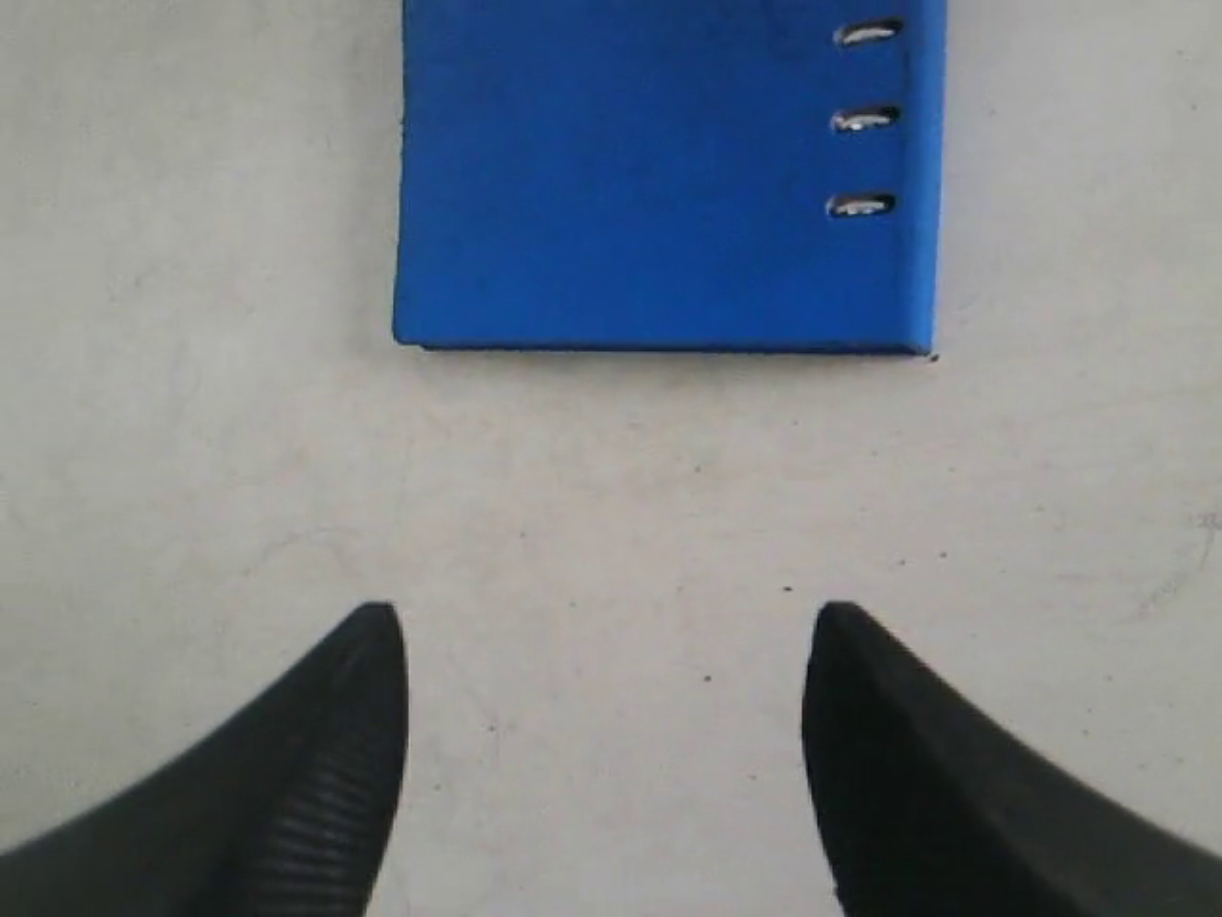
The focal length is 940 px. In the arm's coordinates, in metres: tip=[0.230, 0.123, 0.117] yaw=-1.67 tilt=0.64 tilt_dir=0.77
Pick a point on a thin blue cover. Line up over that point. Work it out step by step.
Thin blue cover: pixel (625, 167)
Spot straight below the gripper: (848, 573)
Gap right in the picture ≈ -0.053 m
Gap up in the picture ≈ 0.102 m
Picture right, in the arm's axes = (cos(yaw), sin(yaw)) = (cos(-1.67), sin(-1.67)) = (-0.099, -0.995)
Picture up, in the arm's axes = (-sin(yaw), cos(yaw)) = (0.995, -0.099)
Move = gap right × picture right + gap up × picture up = -0.053 × (-0.099, -0.995) + 0.102 × (0.995, -0.099) = (0.107, 0.043) m
Target = tip + move = (0.230, 0.123) + (0.107, 0.043) = (0.337, 0.166) m
Distance to move = √(0.107² + 0.043²) = 0.115 m
Lined up before moving (within 0.02 m)? 0.115 ≥ 0.02, so no
